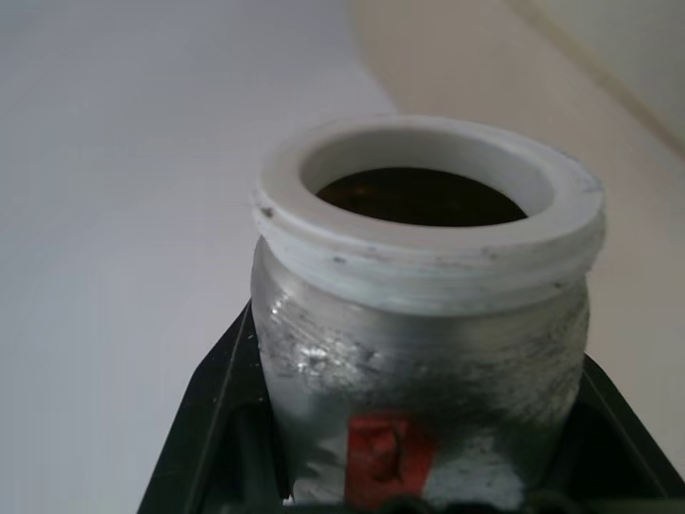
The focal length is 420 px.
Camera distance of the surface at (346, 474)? 2.4 in
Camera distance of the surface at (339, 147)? 2.5 in
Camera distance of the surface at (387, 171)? 2.7 in
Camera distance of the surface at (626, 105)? 7.8 in
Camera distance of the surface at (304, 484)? 2.6 in
